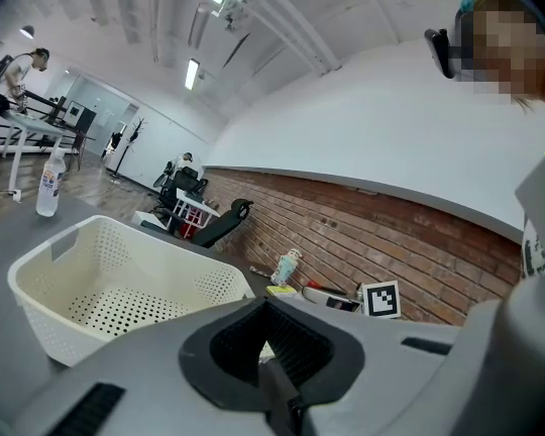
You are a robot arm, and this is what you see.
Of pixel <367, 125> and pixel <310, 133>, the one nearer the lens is pixel <367, 125>.
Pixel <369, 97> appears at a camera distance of 0.794 metres.
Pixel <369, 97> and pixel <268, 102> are 1.967 metres apart.
